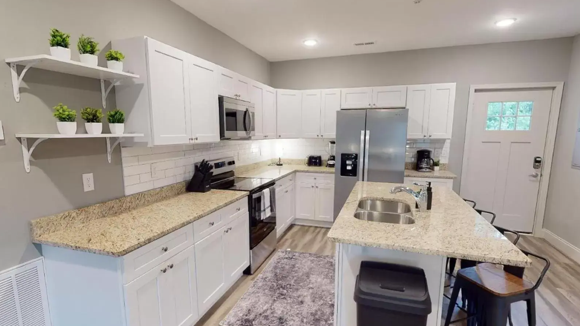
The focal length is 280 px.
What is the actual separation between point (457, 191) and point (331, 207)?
6.40ft

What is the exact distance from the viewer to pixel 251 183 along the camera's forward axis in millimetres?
3265

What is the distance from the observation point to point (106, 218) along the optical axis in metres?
1.92

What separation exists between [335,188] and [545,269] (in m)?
2.75

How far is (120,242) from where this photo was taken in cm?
147

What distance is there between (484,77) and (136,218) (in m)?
4.71

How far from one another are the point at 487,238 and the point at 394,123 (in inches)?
98.5

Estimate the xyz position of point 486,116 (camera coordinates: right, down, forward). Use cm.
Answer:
(285, -67, 426)

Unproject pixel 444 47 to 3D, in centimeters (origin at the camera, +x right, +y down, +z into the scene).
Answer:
(224, -167, 427)

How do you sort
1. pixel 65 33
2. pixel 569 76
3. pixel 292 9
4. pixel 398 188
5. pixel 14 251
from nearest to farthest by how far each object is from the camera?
pixel 14 251, pixel 65 33, pixel 398 188, pixel 292 9, pixel 569 76

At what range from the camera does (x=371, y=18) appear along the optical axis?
313cm

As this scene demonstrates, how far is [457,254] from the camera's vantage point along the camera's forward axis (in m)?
1.41

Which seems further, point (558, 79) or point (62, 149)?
point (558, 79)

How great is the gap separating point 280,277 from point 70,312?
5.91 feet

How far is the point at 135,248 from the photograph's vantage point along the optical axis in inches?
57.3

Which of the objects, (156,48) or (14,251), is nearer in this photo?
(14,251)

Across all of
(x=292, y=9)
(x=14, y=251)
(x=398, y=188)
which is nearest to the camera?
(x=14, y=251)

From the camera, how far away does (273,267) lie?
3104 millimetres

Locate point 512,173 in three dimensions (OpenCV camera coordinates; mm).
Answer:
(3242, 172, 4239)

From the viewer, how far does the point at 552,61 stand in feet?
12.9

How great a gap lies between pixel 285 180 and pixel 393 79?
7.58 feet

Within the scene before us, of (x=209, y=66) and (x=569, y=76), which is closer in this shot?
(x=209, y=66)

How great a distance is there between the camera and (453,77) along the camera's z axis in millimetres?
4252
